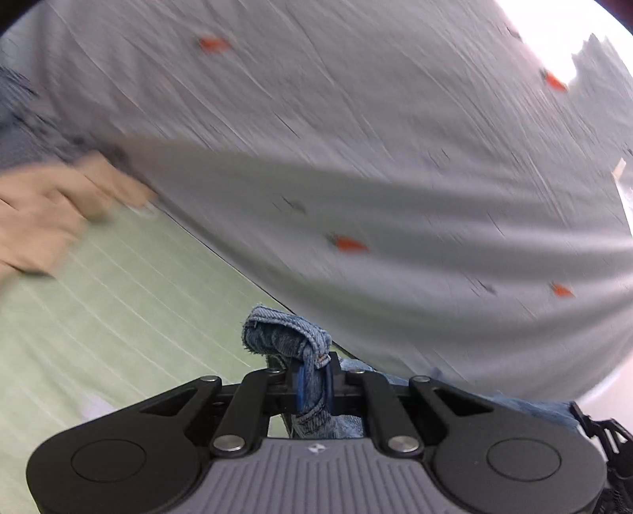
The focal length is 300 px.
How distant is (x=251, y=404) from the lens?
0.077m

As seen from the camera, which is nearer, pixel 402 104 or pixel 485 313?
pixel 402 104

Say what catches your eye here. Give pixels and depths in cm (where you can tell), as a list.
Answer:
- green checked mat (99,316): 28.9 cm
- jeans (286,336)
- tan cloth (52,213)
- grey carrot-print sheet (395,157): 43.2 cm

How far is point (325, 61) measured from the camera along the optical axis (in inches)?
14.54

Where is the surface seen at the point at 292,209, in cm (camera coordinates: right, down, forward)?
(-4.3, -13.2, 49.8)

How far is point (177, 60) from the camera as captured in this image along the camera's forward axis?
351 millimetres

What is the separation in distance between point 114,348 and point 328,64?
0.508 meters

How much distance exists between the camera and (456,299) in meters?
0.530

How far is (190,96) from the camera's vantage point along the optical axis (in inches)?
15.36

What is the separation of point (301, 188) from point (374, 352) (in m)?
0.371

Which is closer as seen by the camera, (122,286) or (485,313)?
(122,286)

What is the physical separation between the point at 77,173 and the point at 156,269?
0.208 m

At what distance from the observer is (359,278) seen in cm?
54.4

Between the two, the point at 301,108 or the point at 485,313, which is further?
the point at 485,313

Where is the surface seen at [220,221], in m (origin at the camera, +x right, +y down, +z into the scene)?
(-0.180, -0.119, 0.516)

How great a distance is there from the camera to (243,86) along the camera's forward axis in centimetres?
38.9

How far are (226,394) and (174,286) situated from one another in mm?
379

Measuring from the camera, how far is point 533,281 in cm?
49.6
